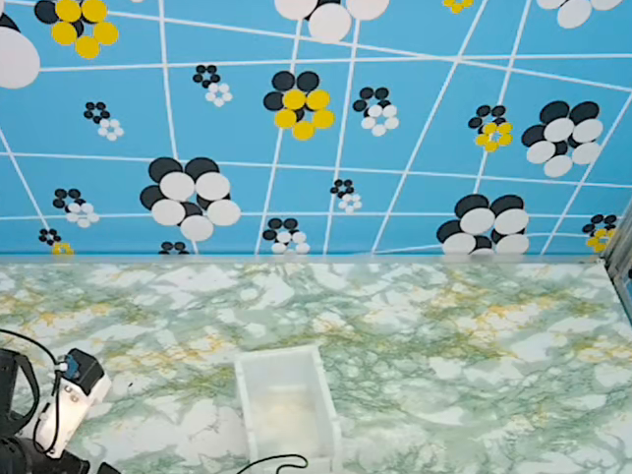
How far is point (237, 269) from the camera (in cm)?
122.1
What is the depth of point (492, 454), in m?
0.994
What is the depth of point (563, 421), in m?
1.025
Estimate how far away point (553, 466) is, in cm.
98.3
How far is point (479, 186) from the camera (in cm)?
115.5
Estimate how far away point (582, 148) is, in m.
1.094
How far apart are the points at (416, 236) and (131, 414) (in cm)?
57.9
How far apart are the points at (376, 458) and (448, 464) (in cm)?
9.7
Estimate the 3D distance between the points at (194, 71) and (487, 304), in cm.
58.6
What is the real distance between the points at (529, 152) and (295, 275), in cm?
40.5
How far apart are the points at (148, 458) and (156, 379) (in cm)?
13.1
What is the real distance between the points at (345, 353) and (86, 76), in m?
0.552
